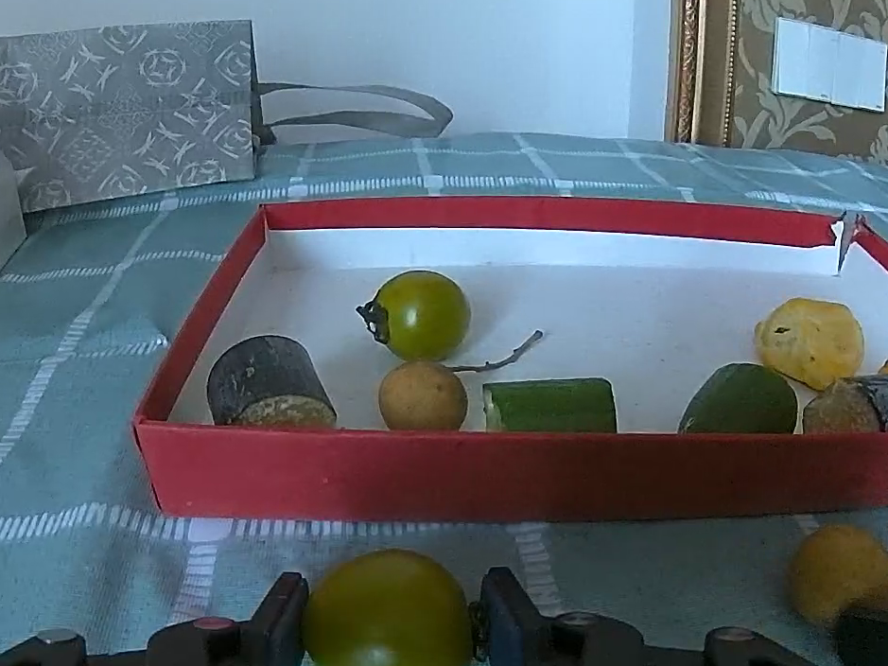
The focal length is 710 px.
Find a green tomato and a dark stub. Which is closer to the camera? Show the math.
Green tomato: at (387, 627), depth ~ 12.7 cm
Dark stub: at (267, 381), depth ~ 19.6 cm
Compare the depths: 12.7 < 19.6
Closer to the camera: green tomato
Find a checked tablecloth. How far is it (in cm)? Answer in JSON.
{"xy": [41, 473], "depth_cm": 21.9}
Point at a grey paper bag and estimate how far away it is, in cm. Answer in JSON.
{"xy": [97, 107], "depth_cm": 43.2}
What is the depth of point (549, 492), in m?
0.19
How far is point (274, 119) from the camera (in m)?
0.57
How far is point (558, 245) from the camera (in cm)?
33.8
